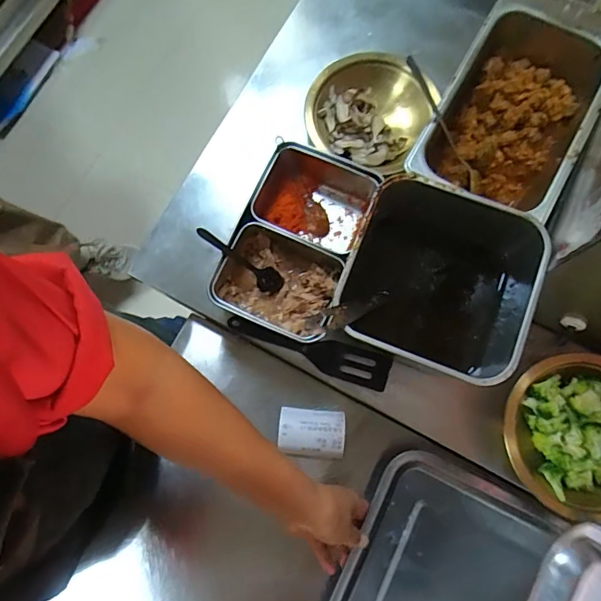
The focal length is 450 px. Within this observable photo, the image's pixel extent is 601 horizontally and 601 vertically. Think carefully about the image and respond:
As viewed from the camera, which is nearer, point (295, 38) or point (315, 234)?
point (315, 234)

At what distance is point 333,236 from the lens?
0.578 metres

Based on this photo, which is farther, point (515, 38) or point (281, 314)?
point (515, 38)

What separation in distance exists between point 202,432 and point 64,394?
0.410ft

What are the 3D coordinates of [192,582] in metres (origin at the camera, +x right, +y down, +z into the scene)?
(-0.127, 0.332, 0.529)

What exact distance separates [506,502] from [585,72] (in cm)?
52.1

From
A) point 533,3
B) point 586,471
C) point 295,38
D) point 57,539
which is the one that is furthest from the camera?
point 295,38

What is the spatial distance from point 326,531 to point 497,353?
0.256 metres

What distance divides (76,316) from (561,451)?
0.500 metres

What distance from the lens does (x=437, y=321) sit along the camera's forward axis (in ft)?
2.013

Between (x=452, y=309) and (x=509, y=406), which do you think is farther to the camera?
(x=452, y=309)

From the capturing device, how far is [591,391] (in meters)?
0.491

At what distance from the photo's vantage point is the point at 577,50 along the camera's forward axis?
0.568 meters

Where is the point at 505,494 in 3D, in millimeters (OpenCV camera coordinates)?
(234, 221, 513)

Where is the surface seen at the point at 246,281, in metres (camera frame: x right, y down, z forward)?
(-0.066, -0.024, 0.548)

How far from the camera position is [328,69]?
59.3 cm

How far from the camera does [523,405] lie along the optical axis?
0.516 m

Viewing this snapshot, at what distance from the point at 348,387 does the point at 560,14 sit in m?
0.513

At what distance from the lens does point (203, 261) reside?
572mm

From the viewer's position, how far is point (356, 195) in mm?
595

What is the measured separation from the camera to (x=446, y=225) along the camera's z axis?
53.2 centimetres

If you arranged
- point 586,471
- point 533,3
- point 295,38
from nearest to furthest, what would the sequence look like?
point 586,471
point 533,3
point 295,38

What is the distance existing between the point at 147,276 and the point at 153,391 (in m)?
0.265
